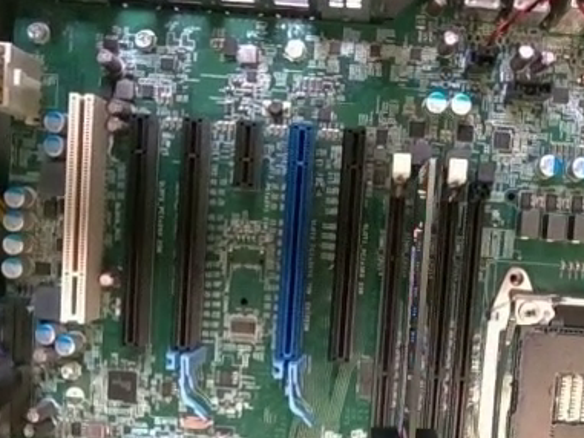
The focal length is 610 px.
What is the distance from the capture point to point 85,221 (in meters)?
0.23

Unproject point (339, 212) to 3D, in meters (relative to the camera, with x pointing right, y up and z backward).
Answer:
(0.019, 0.002, -0.232)

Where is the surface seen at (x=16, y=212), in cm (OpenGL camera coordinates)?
(-10.5, 0.2, -24.4)

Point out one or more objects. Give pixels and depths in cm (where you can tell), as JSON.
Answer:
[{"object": "CPU socket", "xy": [581, 398], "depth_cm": 22.6}, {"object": "ram", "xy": [420, 300]}]

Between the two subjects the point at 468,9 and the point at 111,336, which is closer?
the point at 468,9

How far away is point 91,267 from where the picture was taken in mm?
238

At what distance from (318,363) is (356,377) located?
1.6 cm

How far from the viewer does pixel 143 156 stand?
0.24m

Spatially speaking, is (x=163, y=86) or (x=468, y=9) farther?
(x=163, y=86)

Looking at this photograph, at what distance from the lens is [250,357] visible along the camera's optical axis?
0.795ft

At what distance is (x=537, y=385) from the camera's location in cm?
22.8

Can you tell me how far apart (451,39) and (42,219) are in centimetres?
17.3

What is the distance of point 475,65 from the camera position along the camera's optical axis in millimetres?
224

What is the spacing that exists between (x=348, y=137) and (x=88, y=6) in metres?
0.11

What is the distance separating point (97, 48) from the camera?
0.824 feet

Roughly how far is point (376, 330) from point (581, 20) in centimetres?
13.9

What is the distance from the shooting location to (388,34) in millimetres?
240
